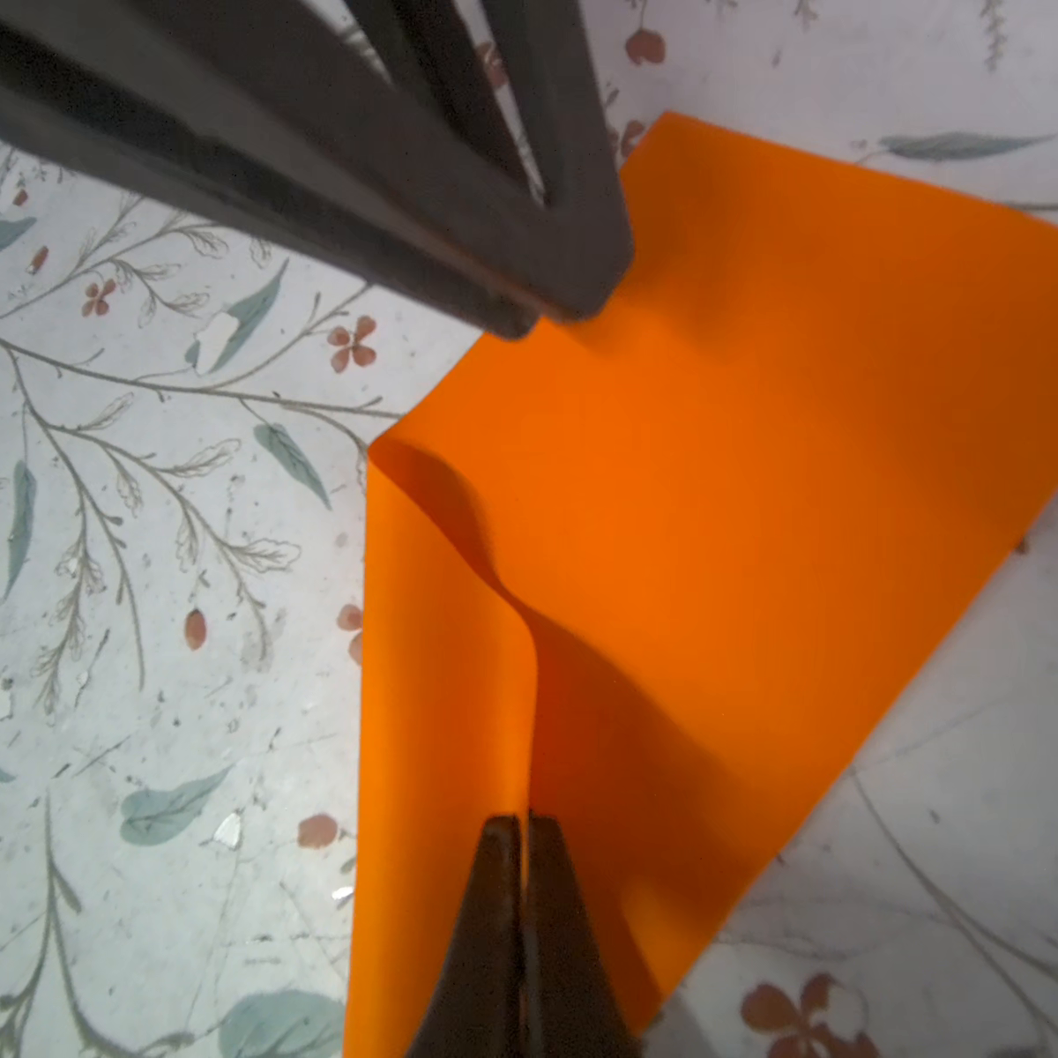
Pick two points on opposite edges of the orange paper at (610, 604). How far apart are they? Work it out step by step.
Real span ~ 16.4 cm
Edges: (353, 942), (929, 186)
Span in pixels = sqrt((929 - 353)**2 + (942 - 186)**2) = 950 px
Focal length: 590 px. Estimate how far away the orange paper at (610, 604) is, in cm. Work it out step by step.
Depth = focal length * real span / span in pixels = 590 * 16.4 / 950 = 10.2 cm
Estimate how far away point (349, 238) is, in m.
0.083
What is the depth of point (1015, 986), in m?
0.080
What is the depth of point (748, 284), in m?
0.115
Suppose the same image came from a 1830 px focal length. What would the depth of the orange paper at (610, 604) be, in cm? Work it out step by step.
Depth = focal length * real span / span in pixels = 1830 * 16.4 / 950 = 31.6 cm
